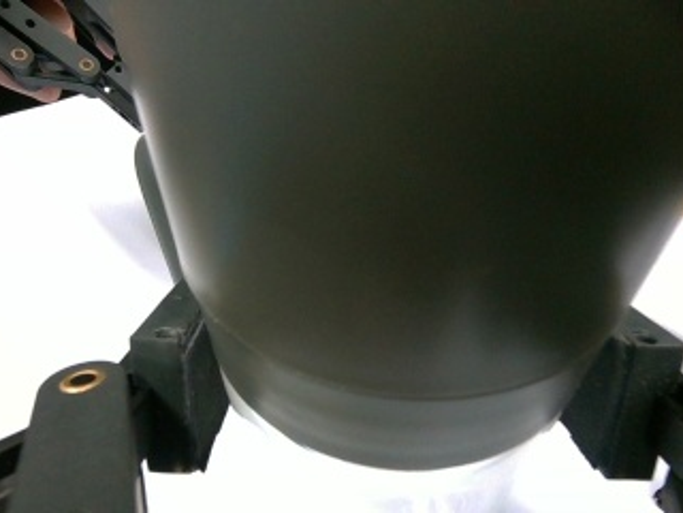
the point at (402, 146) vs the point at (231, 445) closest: The point at (402, 146).
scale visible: Nope.
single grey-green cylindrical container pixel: (421, 214)
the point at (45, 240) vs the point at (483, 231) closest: The point at (483, 231).
